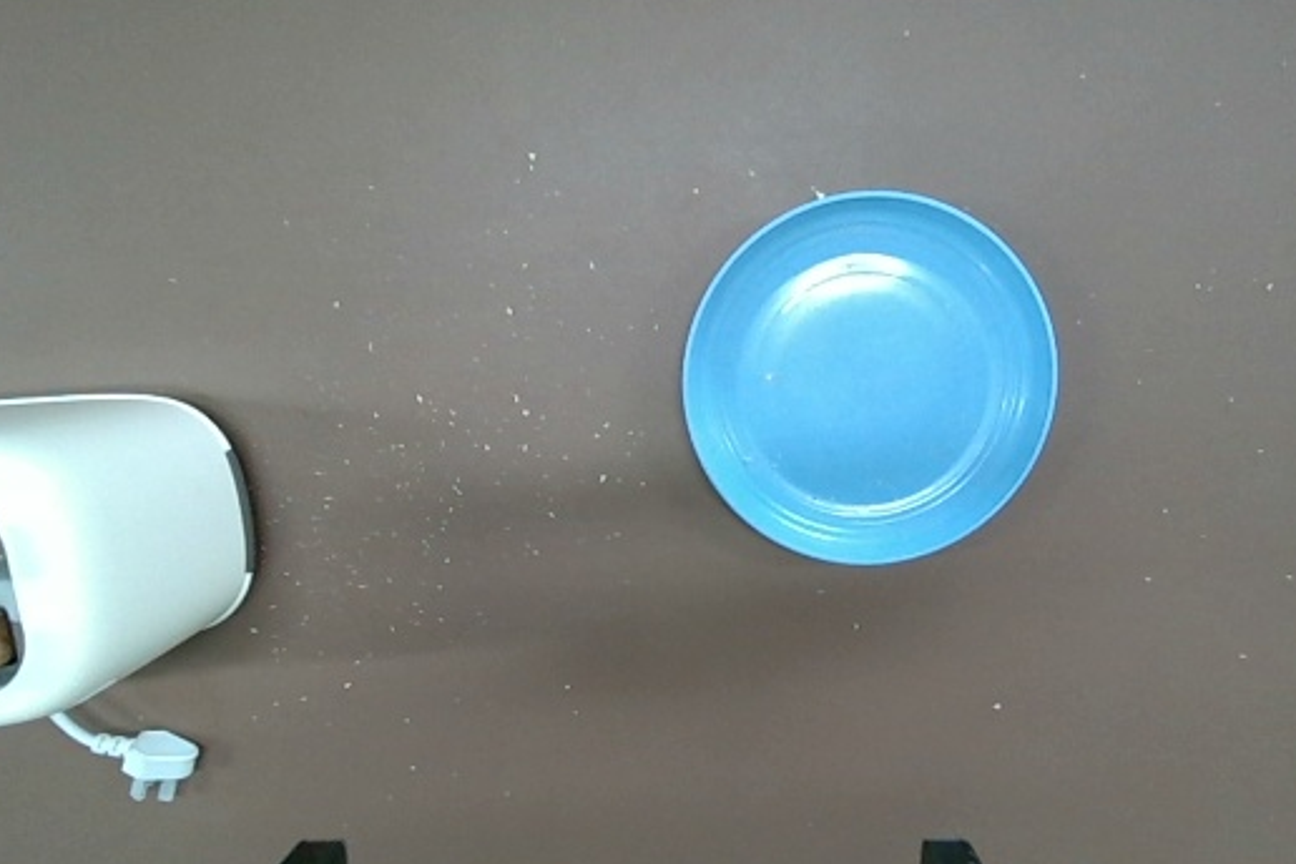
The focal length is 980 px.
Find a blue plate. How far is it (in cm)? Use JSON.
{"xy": [872, 360], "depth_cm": 53.1}
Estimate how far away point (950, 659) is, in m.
0.57
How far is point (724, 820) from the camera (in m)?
0.60
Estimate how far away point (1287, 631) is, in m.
0.57
